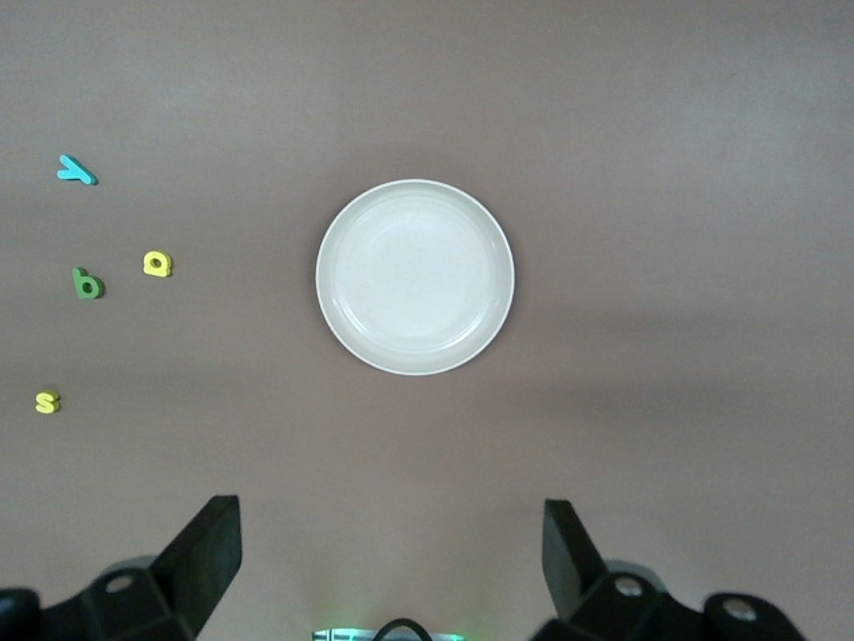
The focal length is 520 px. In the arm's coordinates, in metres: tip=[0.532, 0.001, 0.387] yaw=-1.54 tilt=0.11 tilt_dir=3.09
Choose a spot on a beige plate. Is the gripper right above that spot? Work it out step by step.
Beige plate: at (415, 277)
Going straight down, the gripper lands at: (419, 295)
Error right in the image: about -0.004 m
Error up in the image: about 0.019 m
Image right, in the arm's axes = (cos(yaw), sin(yaw)) = (cos(-1.54), sin(-1.54)) = (0.031, -1.000)
Image up, in the arm's axes = (-sin(yaw), cos(yaw)) = (1.000, 0.031)
Move = error right * image right + error up * image up = -0.004 * (0.031, -1.000) + 0.019 * (1.000, 0.031) = (0.019, 0.005) m
New position = tip + move = (0.532, 0.001) + (0.019, 0.005) = (0.551, 0.006) m
Length of the move = sqrt(0.019^2 + 0.005^2) = 0.01965 m
Lined up (within 0.02 m)? 0.01965 < 0.02, so yes
